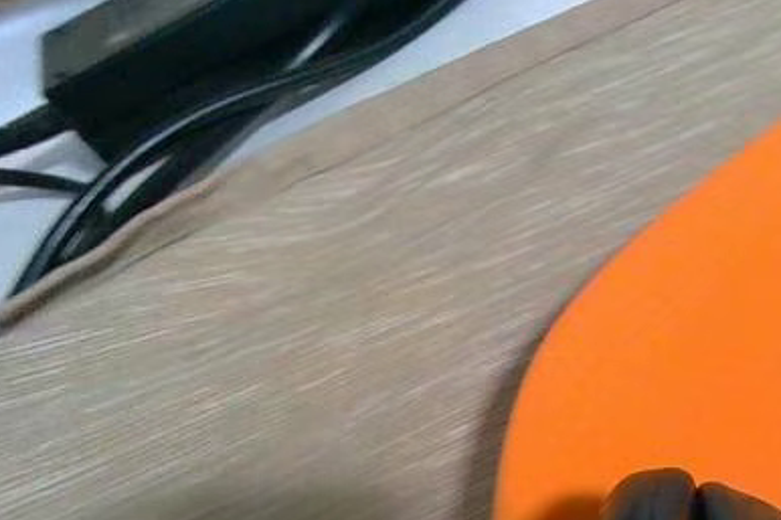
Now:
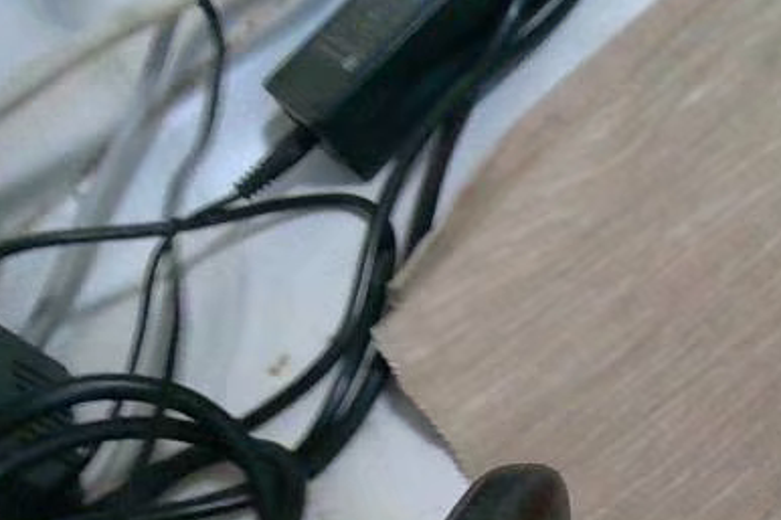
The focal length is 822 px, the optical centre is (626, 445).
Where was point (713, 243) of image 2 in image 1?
[364, 368]
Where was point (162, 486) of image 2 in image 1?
out of view
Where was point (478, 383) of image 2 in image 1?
[31, 468]
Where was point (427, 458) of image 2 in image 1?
out of view
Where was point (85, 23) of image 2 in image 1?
out of view
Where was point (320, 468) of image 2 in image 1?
out of view
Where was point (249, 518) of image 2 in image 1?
out of view
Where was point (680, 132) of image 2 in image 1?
[411, 215]
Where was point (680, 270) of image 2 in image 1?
[315, 391]
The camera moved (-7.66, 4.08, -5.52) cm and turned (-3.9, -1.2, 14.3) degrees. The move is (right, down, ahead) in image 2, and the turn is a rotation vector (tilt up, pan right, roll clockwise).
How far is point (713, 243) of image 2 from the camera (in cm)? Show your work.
In image 1: (364, 368)
Lens distortion: small
Corrected for the turn = (364, 368) rotated by (3.9, 1.2, -14.3) degrees = (363, 378)
Parallax in x = 363 - 713 = -350 px
Pixels from centre = 363 - 626 = -263 px
Depth = (focal length · move right - pixels from centre · move ahead) / parallax = (822 · (-7.66) - (-263) · (-5.52)) / (-350) = (-6296.52 - 1451.76) / (-350) = -7748.28 / (-350) = 22.1 cm
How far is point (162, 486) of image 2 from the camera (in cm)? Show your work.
In image 1: out of view, so can't triangulate
Depth ≈ 25.9 cm
